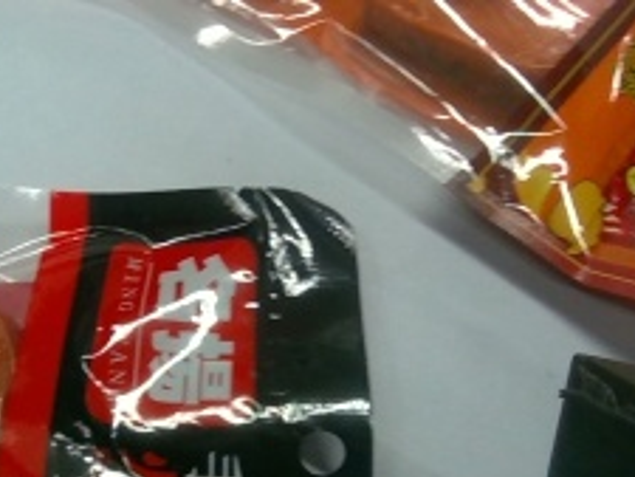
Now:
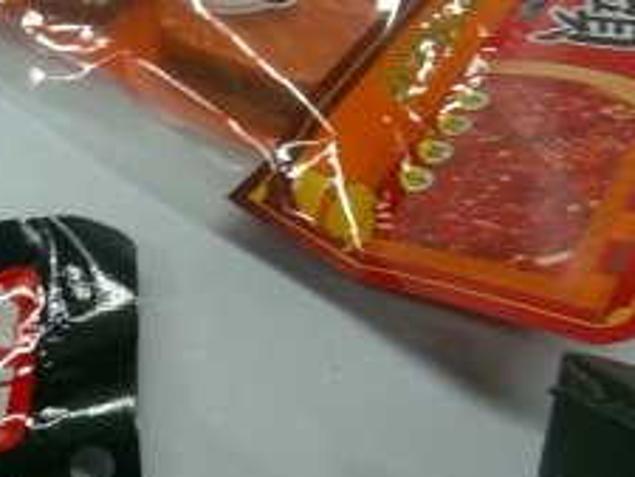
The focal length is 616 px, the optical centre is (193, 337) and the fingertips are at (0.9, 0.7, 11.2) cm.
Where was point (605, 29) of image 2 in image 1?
out of view
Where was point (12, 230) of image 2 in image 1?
[223, 198]
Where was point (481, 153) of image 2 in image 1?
out of view
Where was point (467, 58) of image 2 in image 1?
out of view
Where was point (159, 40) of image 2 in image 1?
[363, 10]
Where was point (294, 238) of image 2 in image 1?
[515, 234]
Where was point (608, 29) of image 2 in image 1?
out of view
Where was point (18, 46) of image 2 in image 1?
[207, 5]
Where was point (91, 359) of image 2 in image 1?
[315, 342]
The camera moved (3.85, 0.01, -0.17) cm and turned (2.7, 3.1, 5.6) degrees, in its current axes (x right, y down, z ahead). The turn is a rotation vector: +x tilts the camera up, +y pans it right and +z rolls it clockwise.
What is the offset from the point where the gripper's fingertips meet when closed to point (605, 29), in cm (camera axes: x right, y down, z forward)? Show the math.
Same point in image 1: out of view, so can't triangulate
Depth ≈ 17.0 cm
Right of the camera ≈ 11.5 cm
Down from the camera ≈ -8.6 cm
Offset = (right, down, depth) − fingertips = (11.5, -8.6, 17.0) − (0.9, 0.7, 11.2) = (10.6, -9.3, 5.8) cm
Would closing now pinch that exact spot? no
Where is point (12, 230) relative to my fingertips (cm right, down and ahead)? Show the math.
Same point in image 1: (223, 198)
Lens distortion: small
With the camera's turn undone = (223, 198) rotated by (-2.7, -3.1, -5.6) degrees = (177, 228)
Disparity in x = 177 − 12 = 165 px
Pixels from centre = 177 − 193 = -16 px
Depth = (focal length × move right − pixels from centre × move ahead) / disparity = (616 × 3.85 − (-16) × (-0.17)) / 165 = (2371.6 − 2.72) / 165 = 2368.88 / 165 = 14.4 cm
Right of the camera = (x − centre x) × depth / focal length = (12 − 193) × 14.4 / 616 = -4.2 cm
Down from the camera = (y − centre y) × depth / focal length = (230 − 337) × 14.4 / 616 = -2.5 cm
Offset = (right, down, depth) − fingertips = (-4.2, -2.5, 14.4) − (0.9, 0.7, 11.2) = (-5.1, -3.2, 3.2) cm
Would closing now pinch that exact spot? no
